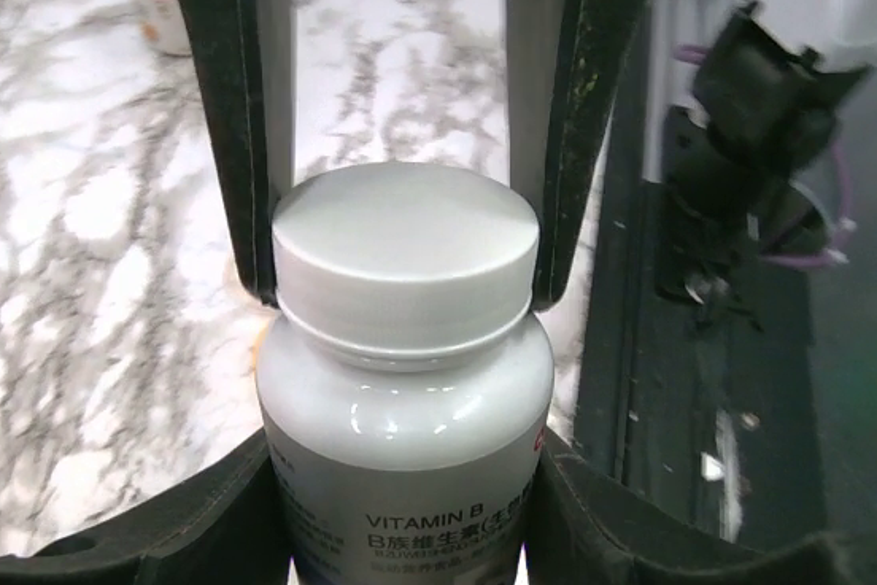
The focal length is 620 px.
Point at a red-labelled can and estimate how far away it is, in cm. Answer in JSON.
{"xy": [164, 27], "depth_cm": 46.8}
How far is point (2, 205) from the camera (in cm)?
40.4
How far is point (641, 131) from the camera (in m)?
0.521
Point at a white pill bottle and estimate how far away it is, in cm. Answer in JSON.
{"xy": [407, 361], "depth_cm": 8.1}
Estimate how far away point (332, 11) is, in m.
0.543
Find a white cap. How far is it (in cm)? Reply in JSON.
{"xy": [407, 259], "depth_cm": 7.8}
